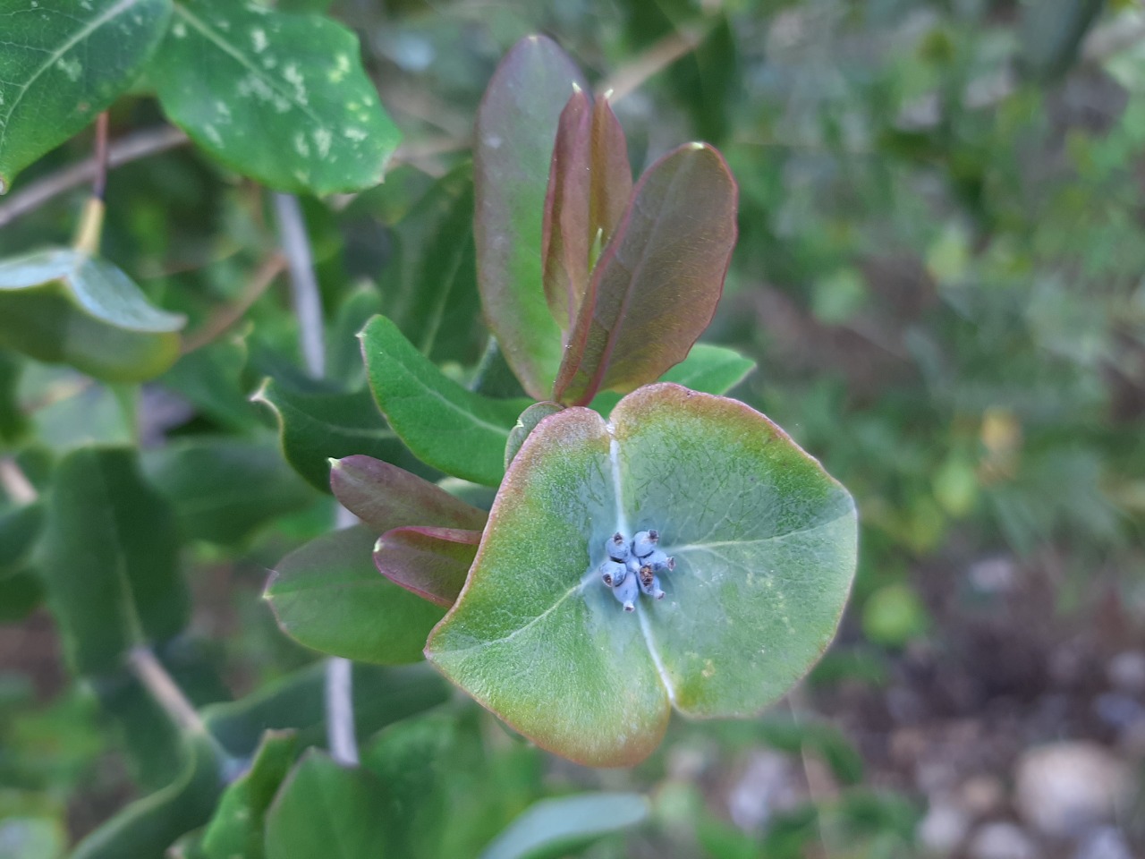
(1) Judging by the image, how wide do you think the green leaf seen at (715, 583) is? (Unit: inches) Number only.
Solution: 1.7
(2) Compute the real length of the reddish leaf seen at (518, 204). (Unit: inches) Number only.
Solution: 1.6
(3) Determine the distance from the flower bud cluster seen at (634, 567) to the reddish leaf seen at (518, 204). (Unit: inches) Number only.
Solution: 1.8
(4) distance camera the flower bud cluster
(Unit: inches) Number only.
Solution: 4.7
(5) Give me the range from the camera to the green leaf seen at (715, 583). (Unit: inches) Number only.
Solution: 4.8
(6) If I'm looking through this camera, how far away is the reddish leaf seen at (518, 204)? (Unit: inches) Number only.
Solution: 5.2
